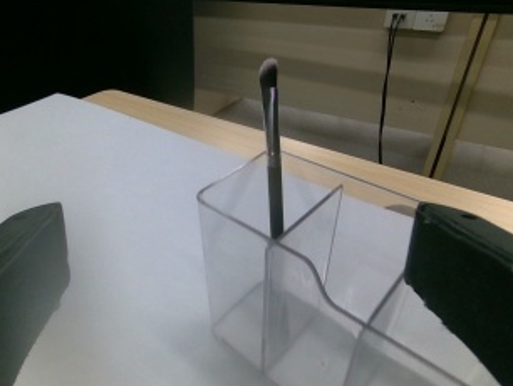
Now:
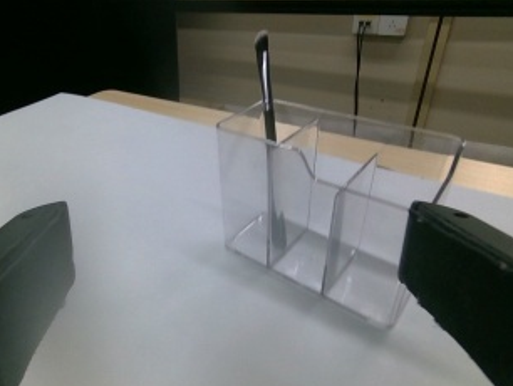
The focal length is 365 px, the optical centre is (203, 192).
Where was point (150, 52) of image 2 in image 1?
[164, 43]
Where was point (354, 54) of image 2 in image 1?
[385, 50]
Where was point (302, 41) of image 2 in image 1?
[328, 34]
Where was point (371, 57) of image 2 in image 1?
[404, 54]
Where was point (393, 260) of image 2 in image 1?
out of view
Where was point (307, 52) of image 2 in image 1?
[333, 47]
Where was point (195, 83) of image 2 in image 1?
[212, 74]
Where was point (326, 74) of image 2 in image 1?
[352, 71]
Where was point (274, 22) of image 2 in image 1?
[298, 13]
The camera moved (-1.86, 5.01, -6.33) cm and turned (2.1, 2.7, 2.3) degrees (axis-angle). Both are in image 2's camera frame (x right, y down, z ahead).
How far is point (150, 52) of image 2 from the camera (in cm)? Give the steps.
Same point in image 1: (164, 43)
Lens distortion: small
Without the rotation = (164, 43) rotated by (-2.1, -2.7, -2.3) degrees = (142, 59)
Shift in x = 142 - 150 = -8 px, too small to triangulate
Depth by eye ≈ 126.2 cm
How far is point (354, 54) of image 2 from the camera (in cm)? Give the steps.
Same point in image 1: (385, 50)
Lens distortion: small
Without the rotation = (385, 50) rotated by (-2.1, -2.7, -2.3) degrees = (356, 61)
Shift in y = 61 - 54 = 7 px, too small to triangulate
Depth by eye ≈ 132.6 cm
